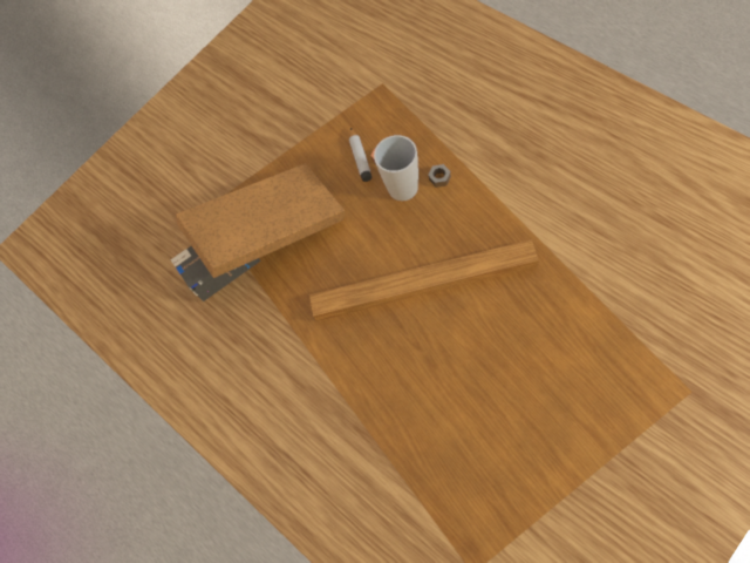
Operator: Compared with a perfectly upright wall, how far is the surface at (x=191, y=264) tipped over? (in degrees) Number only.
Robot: 90
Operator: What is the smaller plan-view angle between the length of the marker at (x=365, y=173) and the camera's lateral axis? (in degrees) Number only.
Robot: 75
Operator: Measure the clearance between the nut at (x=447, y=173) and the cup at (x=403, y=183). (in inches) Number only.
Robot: 0.6
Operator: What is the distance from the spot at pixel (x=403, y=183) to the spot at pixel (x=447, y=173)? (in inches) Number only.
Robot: 2.9
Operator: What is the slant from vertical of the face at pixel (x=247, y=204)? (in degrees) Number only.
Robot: 69
